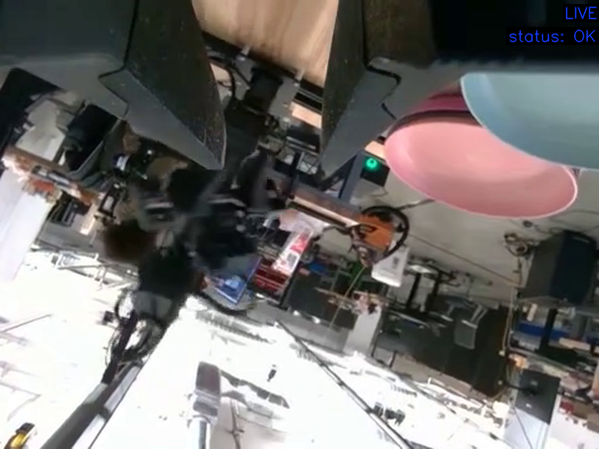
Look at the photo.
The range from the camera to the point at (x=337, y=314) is 5.79 metres.
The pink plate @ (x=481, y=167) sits 0.48 metres from the camera.
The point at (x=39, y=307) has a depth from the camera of 4.94 metres.
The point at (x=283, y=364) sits 5.57 metres from the camera.
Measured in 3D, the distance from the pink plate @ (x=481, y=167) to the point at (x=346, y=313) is 5.52 metres.
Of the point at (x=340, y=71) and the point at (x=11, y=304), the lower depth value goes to the point at (x=340, y=71).
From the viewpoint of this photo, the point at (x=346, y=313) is 5.82 metres away.
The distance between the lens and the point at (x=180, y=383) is 5.03 metres.
